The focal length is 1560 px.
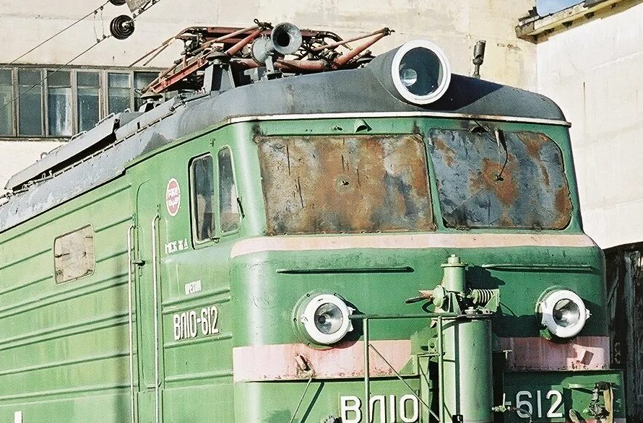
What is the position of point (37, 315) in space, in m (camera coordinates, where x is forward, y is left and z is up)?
(12.58, 2.32, -0.84)

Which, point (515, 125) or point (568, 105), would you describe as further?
point (568, 105)

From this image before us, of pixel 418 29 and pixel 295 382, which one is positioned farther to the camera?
pixel 418 29

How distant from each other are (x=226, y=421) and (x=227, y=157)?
1587 millimetres

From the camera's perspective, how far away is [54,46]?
32138 millimetres

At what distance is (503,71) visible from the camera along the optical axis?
114 ft

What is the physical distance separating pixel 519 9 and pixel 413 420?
89.7 feet

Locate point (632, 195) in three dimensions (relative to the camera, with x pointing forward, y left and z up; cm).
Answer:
(3053, -598, 29)

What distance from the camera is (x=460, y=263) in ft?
29.8

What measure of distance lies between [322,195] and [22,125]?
77.2 ft

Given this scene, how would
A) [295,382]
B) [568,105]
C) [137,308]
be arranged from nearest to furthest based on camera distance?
[295,382] < [137,308] < [568,105]

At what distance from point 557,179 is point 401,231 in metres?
1.23

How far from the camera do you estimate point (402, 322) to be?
9.13 metres

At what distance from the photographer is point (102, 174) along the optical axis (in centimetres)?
1122

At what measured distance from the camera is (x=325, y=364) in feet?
29.3

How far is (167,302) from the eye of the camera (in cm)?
1004

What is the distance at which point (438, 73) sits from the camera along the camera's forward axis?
9730 mm

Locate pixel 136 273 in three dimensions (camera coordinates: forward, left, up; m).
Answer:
(10.47, 1.25, -0.42)

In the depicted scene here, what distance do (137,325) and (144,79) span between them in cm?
2262

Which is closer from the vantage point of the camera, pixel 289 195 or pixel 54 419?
pixel 289 195

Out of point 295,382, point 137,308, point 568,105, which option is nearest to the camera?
point 295,382

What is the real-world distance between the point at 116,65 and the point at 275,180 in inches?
944

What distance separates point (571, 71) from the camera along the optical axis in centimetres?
3325
